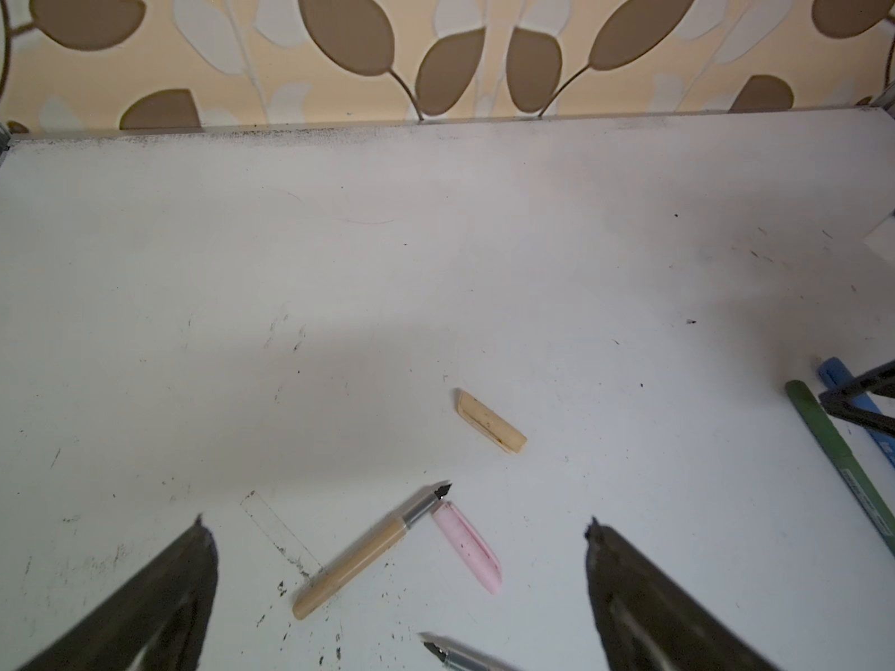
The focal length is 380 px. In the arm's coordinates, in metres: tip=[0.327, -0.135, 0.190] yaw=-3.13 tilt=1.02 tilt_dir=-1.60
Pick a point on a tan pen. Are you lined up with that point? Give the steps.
Tan pen: pixel (349, 567)
Going straight down, the gripper lands at: (381, 569)
Error right in the image ≈ -0.021 m
Error up in the image ≈ 0.001 m
Image right, in the arm's axes = (cos(yaw), sin(yaw)) = (cos(-3.13), sin(-3.13)) = (-1.000, -0.012)
Image up, in the arm's axes = (-sin(yaw), cos(yaw)) = (0.012, -1.000)
Move = error right × image right + error up × image up = -0.021 × (-1.000, -0.012) + 0.001 × (0.012, -1.000) = (0.021, -0.001) m
New position = tip + move = (0.327, -0.135) + (0.021, -0.001) = (0.348, -0.136) m
Length of the move = √(0.021² + (-0.001)²) = 0.021 m
Lined up (within 0.02 m)? 0.021 ≥ 0.02, so no
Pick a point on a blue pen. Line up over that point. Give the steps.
Blue pen: pixel (834, 373)
Going straight down, the gripper lands at: (381, 569)
Error right in the image ≈ 0.381 m
Error up in the image ≈ 0.130 m
Image right, in the arm's axes = (cos(yaw), sin(yaw)) = (cos(-3.13), sin(-3.13)) = (-1.000, -0.012)
Image up, in the arm's axes = (-sin(yaw), cos(yaw)) = (0.012, -1.000)
Move = error right × image right + error up × image up = 0.381 × (-1.000, -0.012) + 0.130 × (0.012, -1.000) = (-0.379, -0.135) m
New position = tip + move = (0.327, -0.135) + (-0.379, -0.135) = (-0.052, -0.270) m
Length of the move = √((-0.379)² + (-0.135)²) = 0.402 m
Lined up to begin with (within 0.02 m)? 0.402 ≥ 0.02, so no
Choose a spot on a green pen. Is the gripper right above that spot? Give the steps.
Green pen: pixel (830, 441)
Going straight down, the gripper lands at: (381, 569)
Error right in the image ≈ 0.346 m
Error up in the image ≈ 0.077 m
Image right, in the arm's axes = (cos(yaw), sin(yaw)) = (cos(-3.13), sin(-3.13)) = (-1.000, -0.012)
Image up, in the arm's axes = (-sin(yaw), cos(yaw)) = (0.012, -1.000)
Move = error right × image right + error up × image up = 0.346 × (-1.000, -0.012) + 0.077 × (0.012, -1.000) = (-0.345, -0.081) m
New position = tip + move = (0.327, -0.135) + (-0.345, -0.081) = (-0.018, -0.216) m
Length of the move = √((-0.345)² + (-0.081)²) = 0.354 m
Lined up (within 0.02 m)? 0.354 ≥ 0.02, so no
